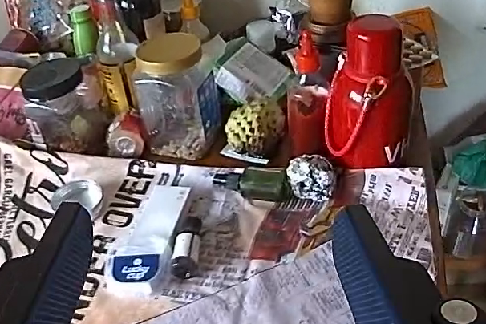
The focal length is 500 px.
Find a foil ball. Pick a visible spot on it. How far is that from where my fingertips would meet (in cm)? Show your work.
Where the fingertips would meet: pixel (212, 229), depth ≈ 12.9 cm
Foil ball: pixel (313, 179), depth ≈ 54.0 cm
Ahead = object depth - fingertip depth = 54.0 - 12.9 = 41.1 cm
Right of the fingertips ≈ 11.6 cm
Down from the fingertips ≈ 6.0 cm
Straight-line distance = √(ahead² + right² + down²) = √(41.1² + 11.6² + 6.0²) = 43.1 cm
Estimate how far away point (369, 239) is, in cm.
10.0
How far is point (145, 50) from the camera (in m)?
0.630
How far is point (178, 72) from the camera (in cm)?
60.6
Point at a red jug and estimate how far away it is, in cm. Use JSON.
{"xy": [366, 117], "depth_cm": 51.0}
